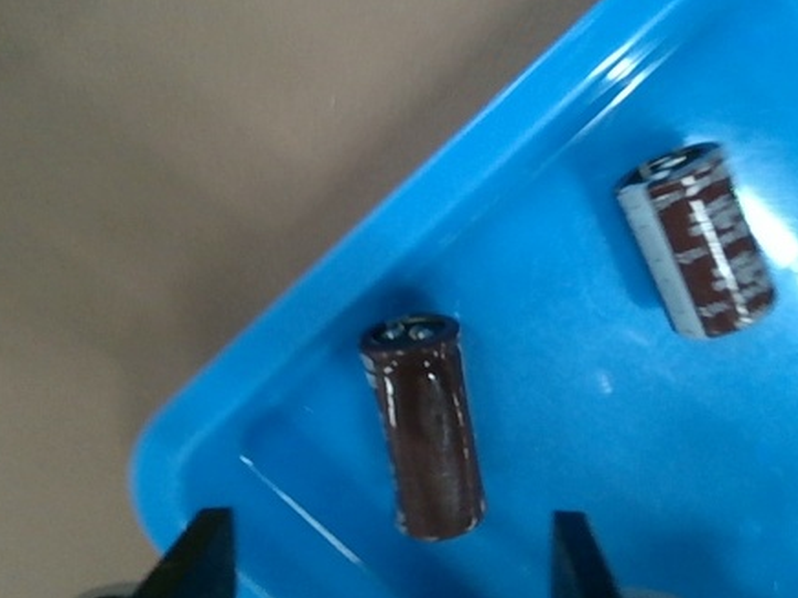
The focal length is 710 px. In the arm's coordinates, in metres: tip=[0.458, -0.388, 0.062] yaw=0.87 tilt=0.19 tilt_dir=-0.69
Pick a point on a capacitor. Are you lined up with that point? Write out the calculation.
Capacitor: pixel (423, 427)
Where the gripper would land: (399, 472)
Offset right in the picture ~ 0.007 m
Offset up in the picture ~ 0.015 m
Picture right, in the arm's axes = (cos(yaw), sin(yaw)) = (cos(0.87), sin(0.87)) = (0.645, 0.764)
Picture up, in the arm's axes = (-sin(yaw), cos(yaw)) = (-0.764, 0.645)
Move = offset right * picture right + offset up * picture up = 0.007 * (0.645, 0.764) + 0.015 * (-0.764, 0.645) = (-0.007, 0.015) m
New position = tip + move = (0.458, -0.388) + (-0.007, 0.015) = (0.451, -0.373) m
Distance to move = sqrt((-0.007)**2 + 0.015**2) = 0.017 m
Lined up (within 0.02 m)? 0.017 < 0.02, so yes
